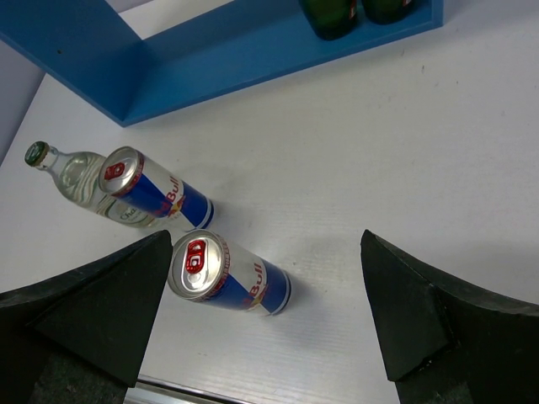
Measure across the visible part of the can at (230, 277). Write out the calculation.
True size ≈ 4.9 cm
Edge pixels: (224, 307), (237, 244)
Size in pixels = √((237 - 224)² + (307 - 244)²) = 64 px
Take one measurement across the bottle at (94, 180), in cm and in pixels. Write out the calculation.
True size ≈ 6.0 cm
Edge pixels: (83, 207), (104, 158)
Size in pixels = √((104 - 83)² + (207 - 158)²) = 53 px
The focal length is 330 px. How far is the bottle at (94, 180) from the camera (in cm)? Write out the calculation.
Depth = focal length × true size / size in pixels = 330 × 6.0 / 53 = 37.4 cm
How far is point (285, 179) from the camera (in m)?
0.396
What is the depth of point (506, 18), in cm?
36.3
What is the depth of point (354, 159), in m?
0.369
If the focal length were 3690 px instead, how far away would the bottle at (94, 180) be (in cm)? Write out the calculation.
Depth = focal length × true size / size in pixels = 3690 × 6.0 / 53 = 417.7 cm
